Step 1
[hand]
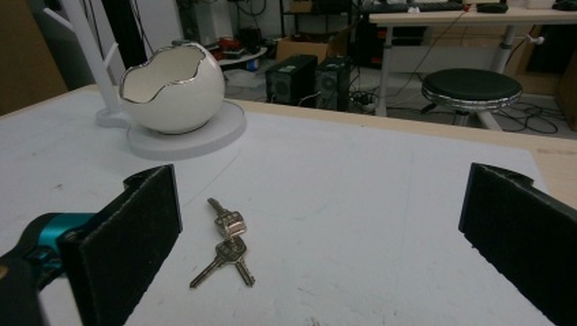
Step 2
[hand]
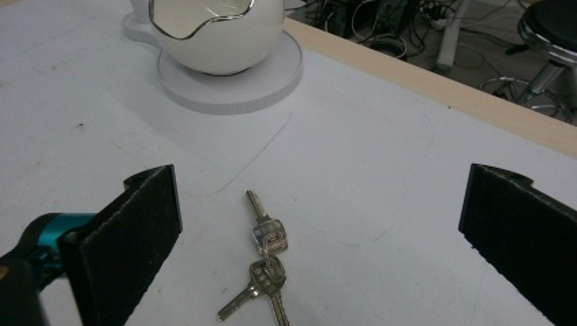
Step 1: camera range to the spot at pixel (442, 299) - 0.202 m
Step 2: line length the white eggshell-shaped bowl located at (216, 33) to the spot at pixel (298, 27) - 0.226 m
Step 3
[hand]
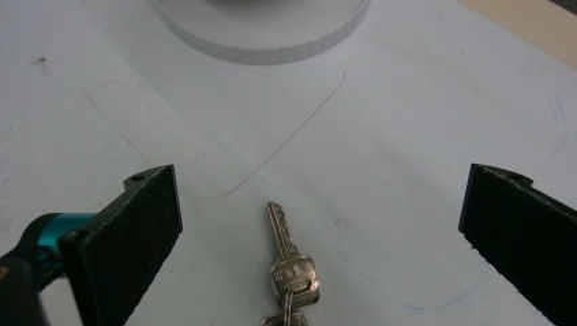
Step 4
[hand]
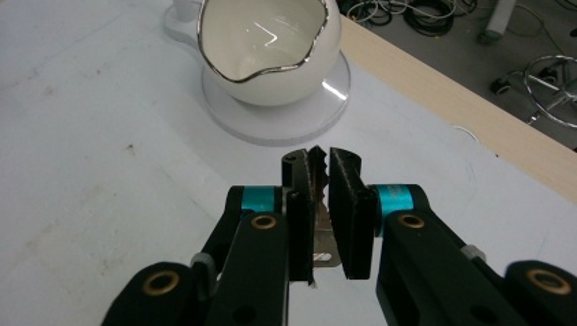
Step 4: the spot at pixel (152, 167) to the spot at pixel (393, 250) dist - 0.280 m
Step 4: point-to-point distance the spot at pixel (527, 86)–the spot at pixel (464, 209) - 1.126 m
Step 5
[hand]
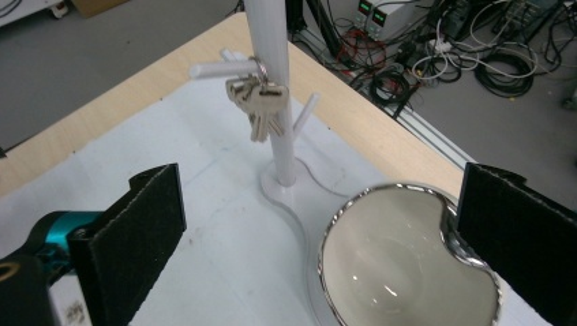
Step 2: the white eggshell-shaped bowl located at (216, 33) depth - 0.253 m
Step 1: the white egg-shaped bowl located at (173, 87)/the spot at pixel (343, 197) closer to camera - the spot at pixel (343, 197)
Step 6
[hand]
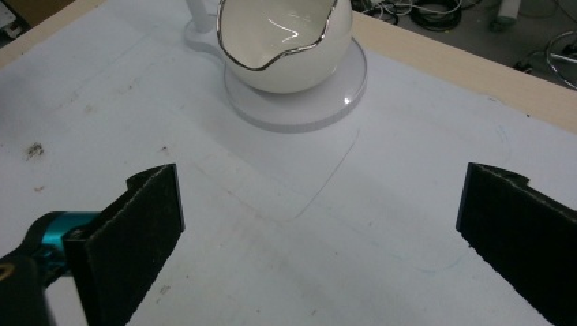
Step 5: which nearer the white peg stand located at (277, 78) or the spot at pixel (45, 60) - the white peg stand located at (277, 78)
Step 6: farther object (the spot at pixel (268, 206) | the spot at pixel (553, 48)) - the spot at pixel (553, 48)
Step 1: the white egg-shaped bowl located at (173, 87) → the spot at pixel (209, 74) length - 0.050 m
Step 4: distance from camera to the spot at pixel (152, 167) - 0.296 m
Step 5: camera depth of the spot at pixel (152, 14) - 1.535 m
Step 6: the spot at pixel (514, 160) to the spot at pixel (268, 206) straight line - 0.237 m
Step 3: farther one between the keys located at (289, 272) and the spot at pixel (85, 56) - the spot at pixel (85, 56)
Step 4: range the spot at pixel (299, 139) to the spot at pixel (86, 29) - 0.315 m
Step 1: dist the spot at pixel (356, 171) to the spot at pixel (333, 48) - 2.441 m
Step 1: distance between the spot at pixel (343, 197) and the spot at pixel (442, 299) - 0.122 m
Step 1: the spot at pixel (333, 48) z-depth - 2.538 m
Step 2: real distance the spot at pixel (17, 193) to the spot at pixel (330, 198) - 0.263 m
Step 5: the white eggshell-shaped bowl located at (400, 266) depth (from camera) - 0.286 m
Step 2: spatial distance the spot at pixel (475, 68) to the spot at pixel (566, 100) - 0.377 m
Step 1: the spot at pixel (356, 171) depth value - 0.329 m
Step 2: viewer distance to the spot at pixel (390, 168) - 0.269 m
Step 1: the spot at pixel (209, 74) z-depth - 0.369 m
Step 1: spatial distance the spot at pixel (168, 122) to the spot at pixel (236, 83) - 2.500 m
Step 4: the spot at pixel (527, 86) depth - 1.091 m
